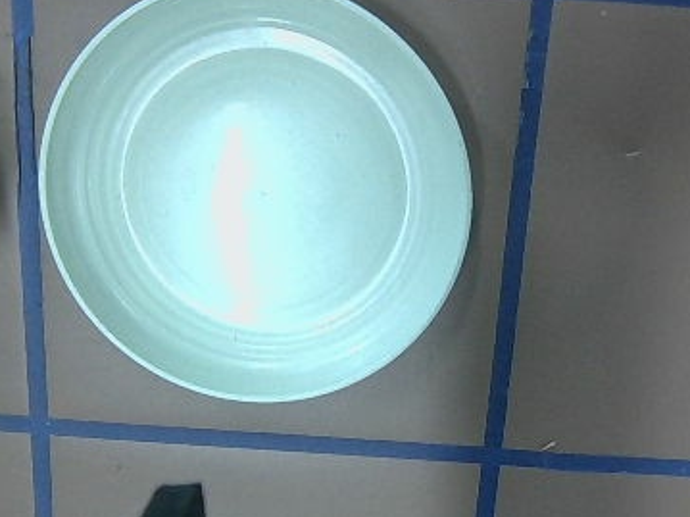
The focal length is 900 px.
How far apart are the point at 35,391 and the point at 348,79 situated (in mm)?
230

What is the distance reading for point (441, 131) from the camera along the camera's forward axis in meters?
0.408

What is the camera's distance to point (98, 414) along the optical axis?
0.477 metres

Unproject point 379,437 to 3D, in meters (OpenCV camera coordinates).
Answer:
(0.018, 0.094, 0.468)

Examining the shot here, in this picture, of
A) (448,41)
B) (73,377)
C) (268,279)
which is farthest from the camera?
(73,377)

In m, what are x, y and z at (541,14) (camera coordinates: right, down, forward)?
(0.090, -0.112, 0.408)

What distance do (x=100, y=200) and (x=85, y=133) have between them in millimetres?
32

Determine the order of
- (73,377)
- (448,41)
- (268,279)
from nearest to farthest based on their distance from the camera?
1. (448,41)
2. (268,279)
3. (73,377)

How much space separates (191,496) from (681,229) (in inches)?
13.64

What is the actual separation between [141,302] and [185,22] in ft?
0.441

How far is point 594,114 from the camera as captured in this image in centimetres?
41.7

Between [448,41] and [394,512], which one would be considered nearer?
[448,41]

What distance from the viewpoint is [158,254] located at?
44.3 centimetres

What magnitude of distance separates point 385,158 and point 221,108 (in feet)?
0.259

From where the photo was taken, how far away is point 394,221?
0.429 meters

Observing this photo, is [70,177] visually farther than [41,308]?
No

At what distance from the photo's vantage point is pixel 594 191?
0.426 m

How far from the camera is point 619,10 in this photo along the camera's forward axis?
404mm

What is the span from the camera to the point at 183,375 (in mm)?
441

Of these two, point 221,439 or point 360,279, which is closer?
point 360,279

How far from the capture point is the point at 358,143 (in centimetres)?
42.2

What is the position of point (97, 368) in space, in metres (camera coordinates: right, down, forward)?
(-0.127, 0.056, 0.470)

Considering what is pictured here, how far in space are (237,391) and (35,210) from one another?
0.132 meters
